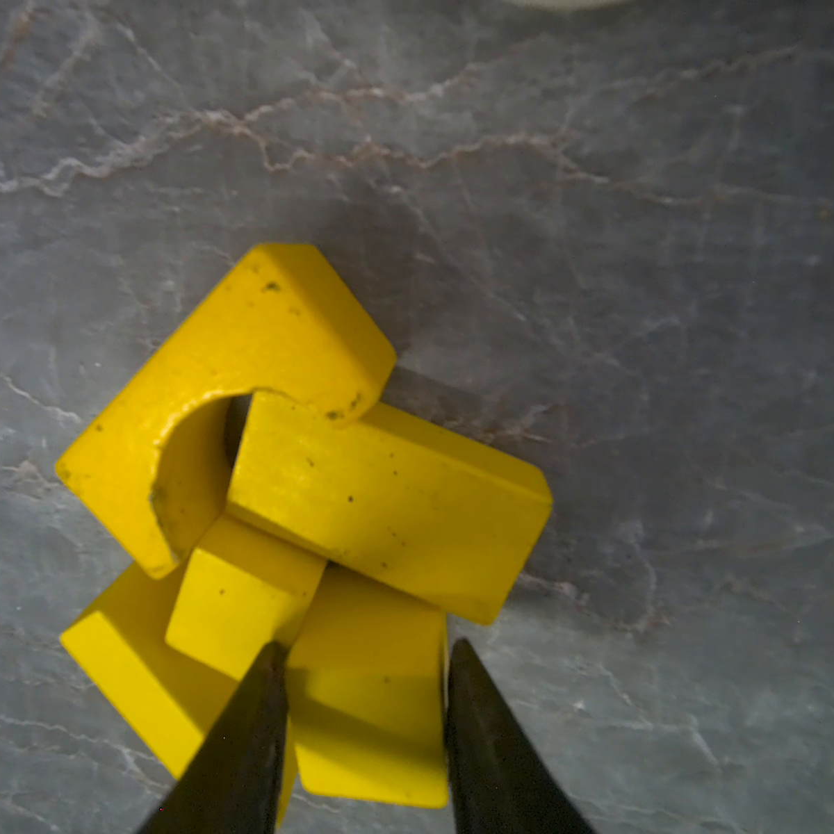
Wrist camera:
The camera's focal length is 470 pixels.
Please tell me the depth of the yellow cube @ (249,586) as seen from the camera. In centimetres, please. The depth is 9.1 centimetres.
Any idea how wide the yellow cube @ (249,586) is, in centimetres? Just about 2.4 centimetres.
